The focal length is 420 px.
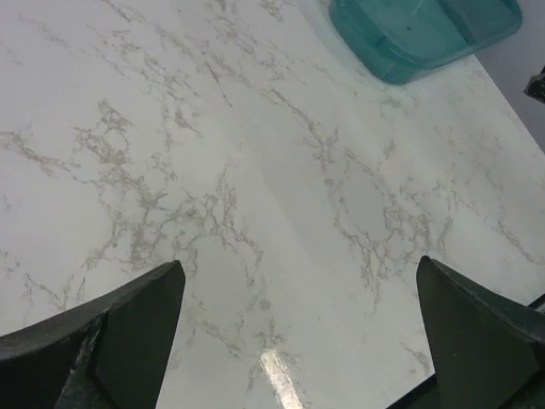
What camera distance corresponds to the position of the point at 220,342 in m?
0.45

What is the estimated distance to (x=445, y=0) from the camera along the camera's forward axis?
0.82 metres

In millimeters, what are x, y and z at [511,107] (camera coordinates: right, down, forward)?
(470, -193, 792)

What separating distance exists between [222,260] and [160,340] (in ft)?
1.20

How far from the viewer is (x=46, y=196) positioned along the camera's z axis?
0.47 meters

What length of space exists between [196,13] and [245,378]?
0.52 m

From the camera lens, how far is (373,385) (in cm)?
47.2

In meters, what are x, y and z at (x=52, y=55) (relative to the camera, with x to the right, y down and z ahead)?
(-0.274, -0.186, 0.546)

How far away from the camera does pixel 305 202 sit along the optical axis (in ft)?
1.81

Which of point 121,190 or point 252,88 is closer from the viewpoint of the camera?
point 121,190

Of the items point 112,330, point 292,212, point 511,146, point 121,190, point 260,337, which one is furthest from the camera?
point 511,146

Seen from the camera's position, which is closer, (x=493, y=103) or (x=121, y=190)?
(x=121, y=190)

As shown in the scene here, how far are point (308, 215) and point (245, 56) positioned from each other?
26.2 cm

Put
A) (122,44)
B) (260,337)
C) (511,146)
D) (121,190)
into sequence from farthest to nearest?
1. (511,146)
2. (122,44)
3. (121,190)
4. (260,337)

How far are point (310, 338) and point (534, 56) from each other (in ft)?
2.21

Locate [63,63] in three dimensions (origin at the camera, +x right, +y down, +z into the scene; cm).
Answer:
(-26.1, -17.7, 54.5)

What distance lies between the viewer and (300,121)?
1.981 feet

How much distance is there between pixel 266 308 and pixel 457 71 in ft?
1.87

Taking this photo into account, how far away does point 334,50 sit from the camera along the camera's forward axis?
68.4 cm

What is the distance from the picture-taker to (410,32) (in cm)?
75.7

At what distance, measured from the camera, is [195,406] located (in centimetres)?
42.0

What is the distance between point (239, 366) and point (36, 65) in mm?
436

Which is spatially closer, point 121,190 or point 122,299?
point 122,299
